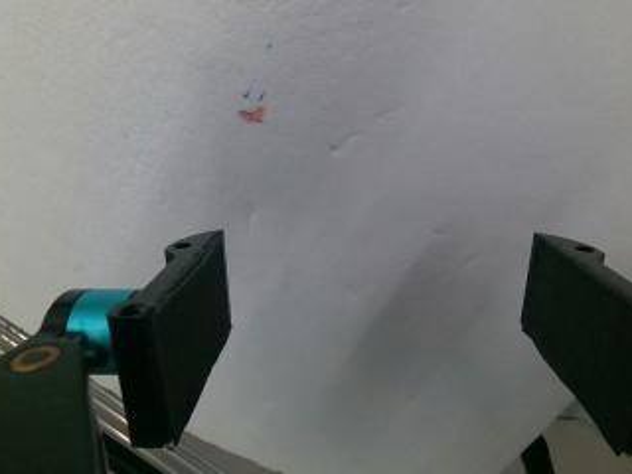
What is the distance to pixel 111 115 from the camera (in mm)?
154

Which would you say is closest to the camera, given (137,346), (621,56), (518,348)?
(137,346)

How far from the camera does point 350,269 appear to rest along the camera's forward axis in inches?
5.84

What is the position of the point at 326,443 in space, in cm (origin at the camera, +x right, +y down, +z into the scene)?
(0.4, 8.1, 16.8)

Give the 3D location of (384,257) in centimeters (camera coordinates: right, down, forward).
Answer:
(2.3, 0.7, 14.5)

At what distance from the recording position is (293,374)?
164 mm

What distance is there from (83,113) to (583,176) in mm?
168

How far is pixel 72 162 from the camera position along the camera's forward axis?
162 mm

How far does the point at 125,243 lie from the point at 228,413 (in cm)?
7.9

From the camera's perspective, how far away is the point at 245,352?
0.166 meters

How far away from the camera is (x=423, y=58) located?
12.7 cm

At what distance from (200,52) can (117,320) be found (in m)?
0.103

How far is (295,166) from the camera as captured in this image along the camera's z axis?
0.144 metres

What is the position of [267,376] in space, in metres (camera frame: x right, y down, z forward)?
(-0.019, 0.054, 0.167)

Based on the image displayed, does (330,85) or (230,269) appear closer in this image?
(330,85)

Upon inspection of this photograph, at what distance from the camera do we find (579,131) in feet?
0.400

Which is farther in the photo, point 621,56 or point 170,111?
point 170,111

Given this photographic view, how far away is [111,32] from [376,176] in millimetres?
101

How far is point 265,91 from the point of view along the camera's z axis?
0.139 meters

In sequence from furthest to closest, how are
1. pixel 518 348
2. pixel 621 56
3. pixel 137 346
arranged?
pixel 518 348, pixel 621 56, pixel 137 346

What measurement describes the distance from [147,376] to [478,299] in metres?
0.108

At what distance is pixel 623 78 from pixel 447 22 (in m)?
0.052
